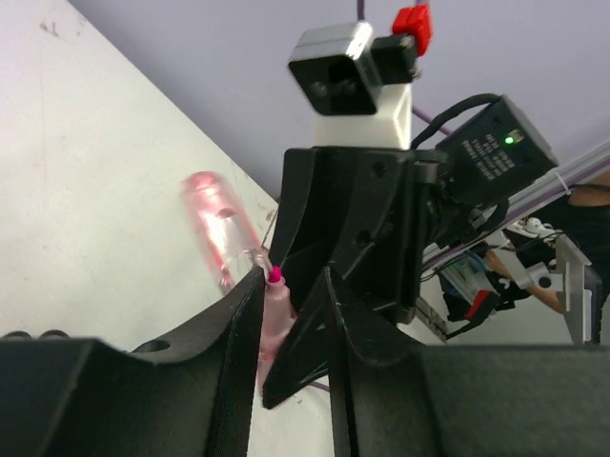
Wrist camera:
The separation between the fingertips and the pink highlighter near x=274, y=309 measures 2 centimeters.
